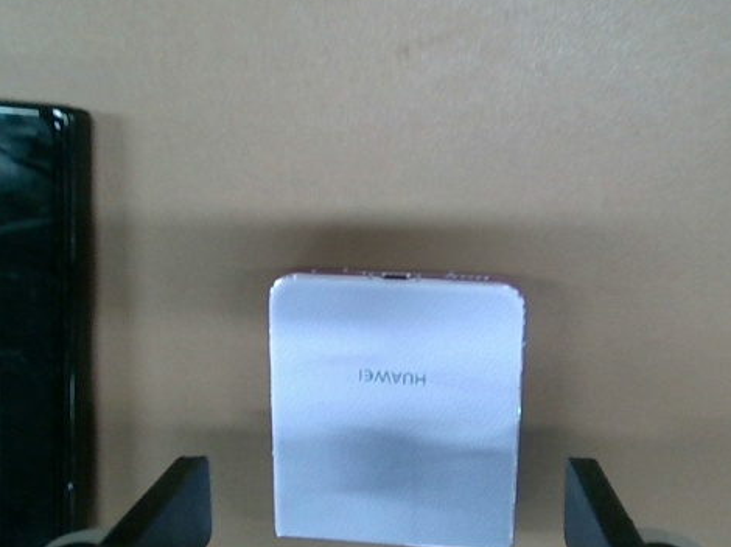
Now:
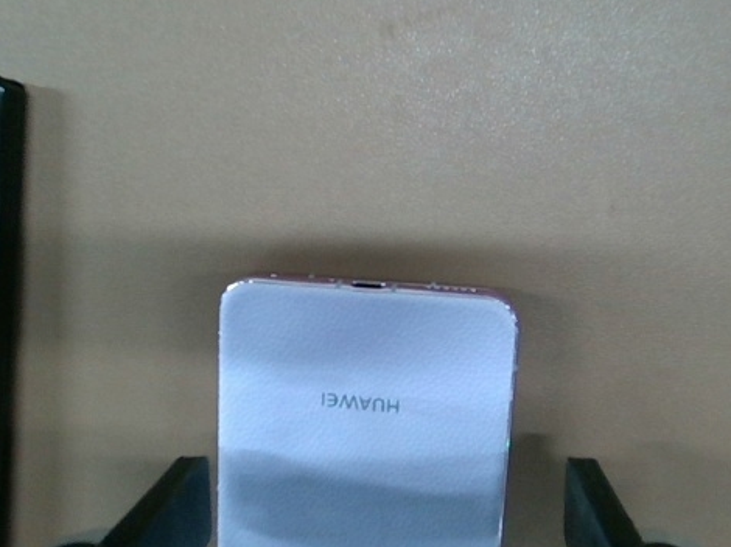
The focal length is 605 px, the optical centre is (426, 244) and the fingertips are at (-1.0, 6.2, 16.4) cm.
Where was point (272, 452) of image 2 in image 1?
[319, 421]
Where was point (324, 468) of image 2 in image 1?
[363, 433]
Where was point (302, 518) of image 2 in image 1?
[345, 475]
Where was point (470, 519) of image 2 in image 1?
[489, 473]
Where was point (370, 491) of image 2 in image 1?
[403, 452]
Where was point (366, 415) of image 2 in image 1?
[397, 387]
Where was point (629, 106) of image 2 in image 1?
[618, 111]
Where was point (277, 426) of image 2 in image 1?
[322, 399]
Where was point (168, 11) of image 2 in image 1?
[211, 42]
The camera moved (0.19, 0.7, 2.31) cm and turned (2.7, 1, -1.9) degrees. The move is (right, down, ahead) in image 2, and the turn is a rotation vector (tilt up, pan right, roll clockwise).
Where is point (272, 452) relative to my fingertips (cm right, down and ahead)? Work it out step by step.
Match in image 1: (319, 421)
Lens distortion: small
With the camera's turn undone = (319, 421) rotated by (-2.7, -1, 1.9) degrees = (300, 449)
Disparity in x = 300 - 272 = 28 px
Pixels from centre = 300 - 426 = -126 px
Depth = (focal length · move right - pixels from centre · move ahead) / disparity = (605 · 0.19 - (-126) · 2.31) / 28 = (114.95 - (-291.06)) / 28 = 406.01 / 28 = 14.5 cm
Right of the camera = (x - centre x) · depth / focal length = (272 - 426) · 14.5 / 605 = -3.7 cm
Down from the camera = (y - centre y) · depth / focal length = (452 - 244) · 14.5 / 605 = 5.0 cm
Offset = (right, down, depth) - fingertips = (-3.7, 5.0, 14.5) - (-1.0, 6.2, 16.4) = (-2.7, -1.2, -1.9) cm
If I closed now, would that point be between the fingertips? maybe
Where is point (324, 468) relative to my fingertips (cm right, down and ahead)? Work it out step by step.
Match in image 1: (363, 433)
Lens distortion: small
With the camera's turn undone = (363, 433) rotated by (-2.7, -1, 1.9) degrees = (344, 463)
Disparity in x = 344 - 324 = 20 px
Pixels from centre = 344 - 426 = -82 px
Depth = (focal length · move right - pixels from centre · move ahead) / disparity = (605 · 0.19 - (-82) · 2.31) / 20 = (114.95 - (-189.42)) / 20 = 304.37 / 20 = 15.2 cm
Right of the camera = (x - centre x) · depth / focal length = (324 - 426) · 15.2 / 605 = -2.6 cm
Down from the camera = (y - centre y) · depth / focal length = (468 - 244) · 15.2 / 605 = 5.6 cm
Offset = (right, down, depth) - fingertips = (-2.6, 5.6, 15.2) - (-1.0, 6.2, 16.4) = (-1.6, -0.6, -1.2) cm
If I closed now, would that point be between the fingertips? yes
